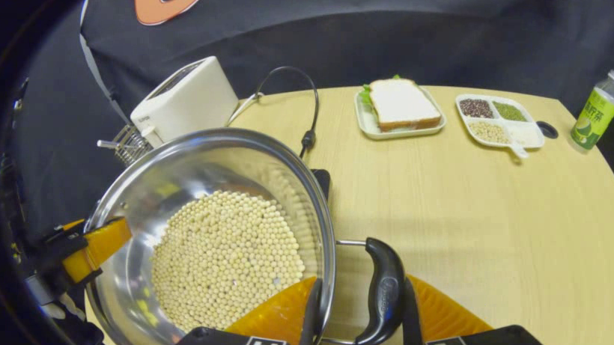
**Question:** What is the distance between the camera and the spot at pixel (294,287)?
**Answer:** 13.2 cm.

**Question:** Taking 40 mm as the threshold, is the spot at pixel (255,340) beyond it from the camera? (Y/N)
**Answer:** Y.

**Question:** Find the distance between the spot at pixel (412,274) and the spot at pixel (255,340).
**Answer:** 21.8 cm.

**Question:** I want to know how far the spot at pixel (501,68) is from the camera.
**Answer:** 44.1 cm.

